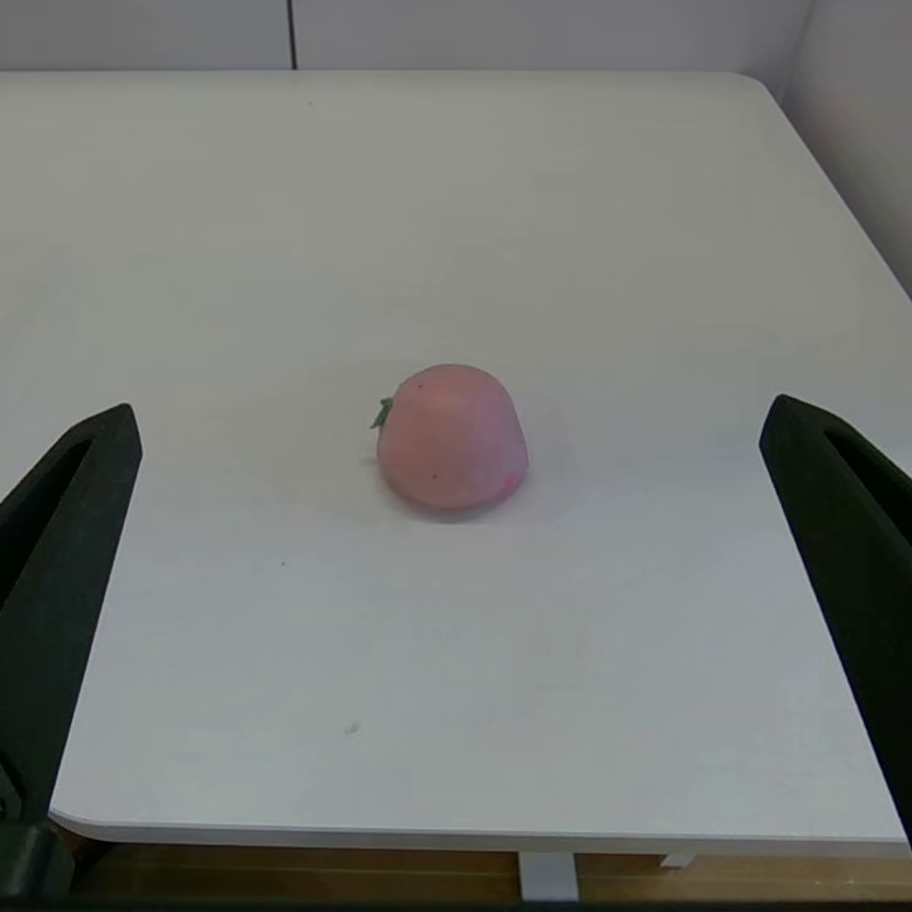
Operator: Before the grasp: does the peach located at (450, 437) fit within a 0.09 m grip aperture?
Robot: Yep.
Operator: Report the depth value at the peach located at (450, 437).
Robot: 31.6 cm or so.
